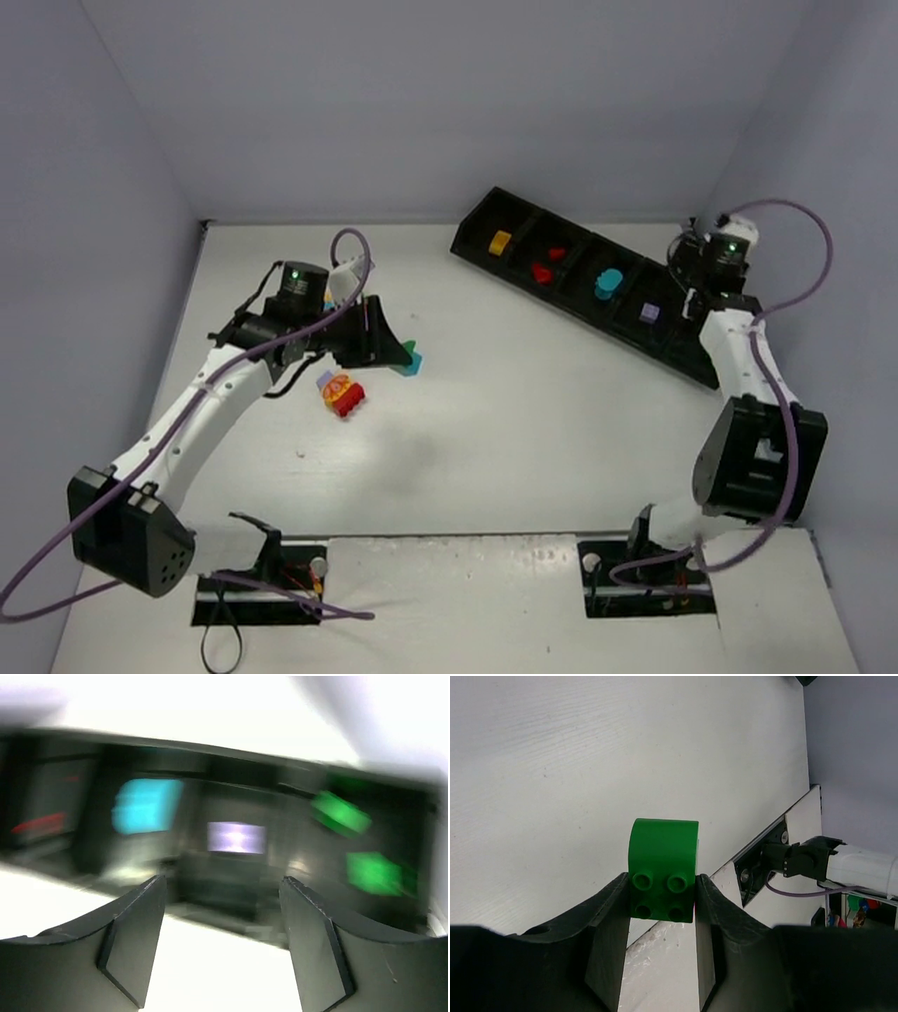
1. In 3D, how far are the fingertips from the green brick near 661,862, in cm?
roughly 2.5 cm
